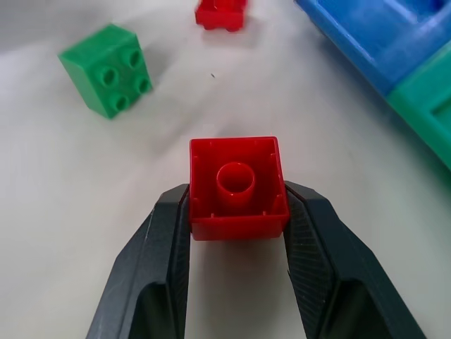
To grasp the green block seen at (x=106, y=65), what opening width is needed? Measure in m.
0.037 m.

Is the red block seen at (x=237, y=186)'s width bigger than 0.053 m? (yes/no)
No.

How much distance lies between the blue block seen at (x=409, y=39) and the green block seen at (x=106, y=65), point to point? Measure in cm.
13.3 cm.

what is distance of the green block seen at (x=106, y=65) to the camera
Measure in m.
0.130 m.

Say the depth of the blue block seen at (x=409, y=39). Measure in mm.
115 mm.

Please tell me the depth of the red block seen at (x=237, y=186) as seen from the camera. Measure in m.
0.096 m.

